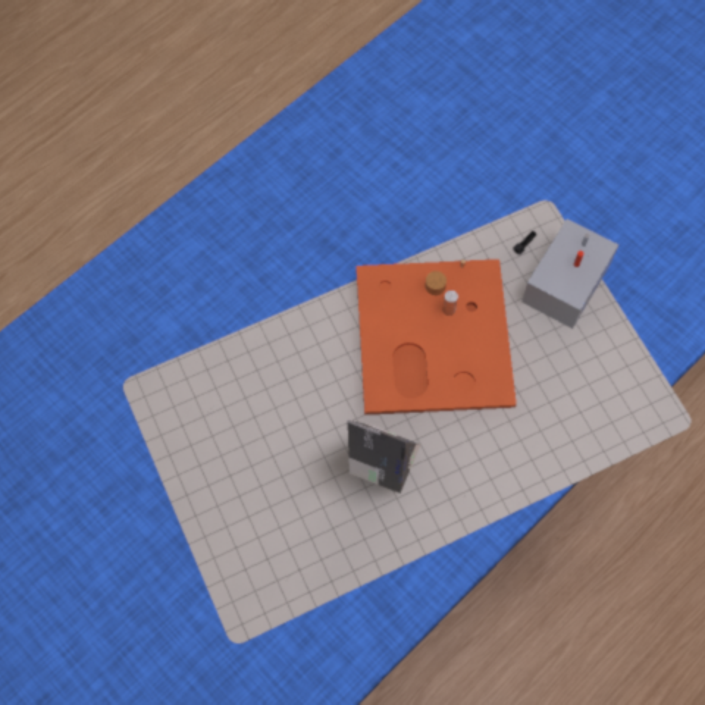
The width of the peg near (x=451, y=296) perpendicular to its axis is 14 millimeters.
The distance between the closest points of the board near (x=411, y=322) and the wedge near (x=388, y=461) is 11 millimeters.
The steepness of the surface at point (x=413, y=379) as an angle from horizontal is 0 degrees.
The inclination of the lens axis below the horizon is 66 degrees.
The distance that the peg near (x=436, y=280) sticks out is 15 millimeters.
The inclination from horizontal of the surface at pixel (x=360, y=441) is 90 degrees.
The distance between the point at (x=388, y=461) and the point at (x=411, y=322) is 204 millimeters.
